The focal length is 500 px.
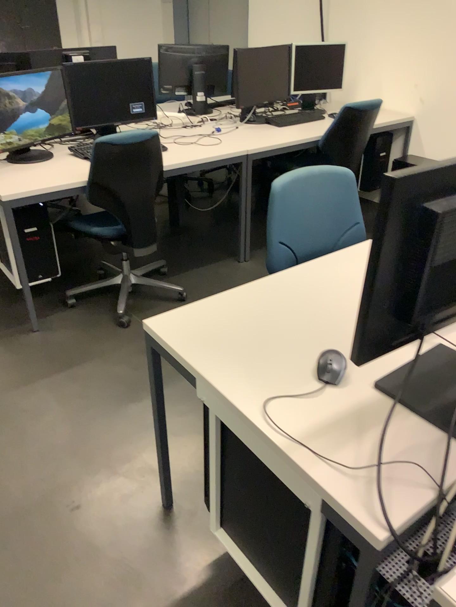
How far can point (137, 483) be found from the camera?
177 centimetres

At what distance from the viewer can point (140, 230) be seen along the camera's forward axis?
2.58 m

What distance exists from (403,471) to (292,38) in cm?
435

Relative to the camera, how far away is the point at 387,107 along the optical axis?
392 cm

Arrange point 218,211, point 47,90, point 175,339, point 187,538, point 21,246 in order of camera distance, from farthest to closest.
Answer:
1. point 218,211
2. point 47,90
3. point 21,246
4. point 187,538
5. point 175,339

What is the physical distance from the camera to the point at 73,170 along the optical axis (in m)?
2.66

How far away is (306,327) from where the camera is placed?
4.33ft

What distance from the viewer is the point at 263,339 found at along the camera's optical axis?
127cm

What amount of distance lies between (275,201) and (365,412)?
881mm

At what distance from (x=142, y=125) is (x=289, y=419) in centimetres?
264

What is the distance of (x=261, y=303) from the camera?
1.42 metres

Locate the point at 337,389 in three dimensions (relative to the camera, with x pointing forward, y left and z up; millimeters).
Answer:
(1109, -242, -202)

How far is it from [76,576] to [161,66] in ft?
11.3

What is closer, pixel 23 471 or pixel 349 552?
pixel 349 552

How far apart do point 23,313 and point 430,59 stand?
3.20 m

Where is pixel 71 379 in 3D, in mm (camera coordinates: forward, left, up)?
(2281, 704, -373)

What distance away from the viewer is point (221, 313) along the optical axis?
1.38 meters

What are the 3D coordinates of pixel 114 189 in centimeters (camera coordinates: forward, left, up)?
(244, 55, 52)

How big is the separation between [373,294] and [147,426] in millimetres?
1406

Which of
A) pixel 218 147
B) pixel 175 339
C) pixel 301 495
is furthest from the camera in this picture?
pixel 218 147

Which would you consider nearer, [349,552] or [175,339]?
[349,552]

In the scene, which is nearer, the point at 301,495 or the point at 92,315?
the point at 301,495

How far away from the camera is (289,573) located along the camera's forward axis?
47.2 inches
